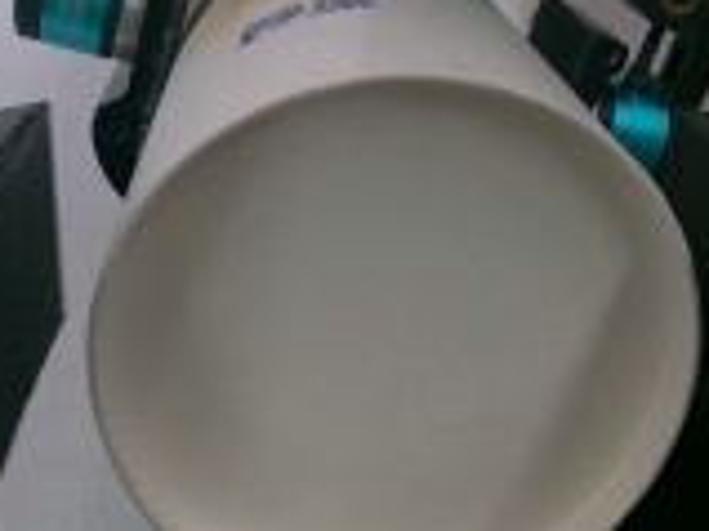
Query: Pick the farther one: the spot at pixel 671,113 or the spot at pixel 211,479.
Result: the spot at pixel 671,113
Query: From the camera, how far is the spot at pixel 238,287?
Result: 7.4 centimeters
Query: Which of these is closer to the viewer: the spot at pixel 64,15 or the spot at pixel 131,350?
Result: the spot at pixel 131,350
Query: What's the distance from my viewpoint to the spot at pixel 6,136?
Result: 9.3 centimeters
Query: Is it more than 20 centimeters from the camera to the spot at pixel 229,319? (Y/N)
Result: N
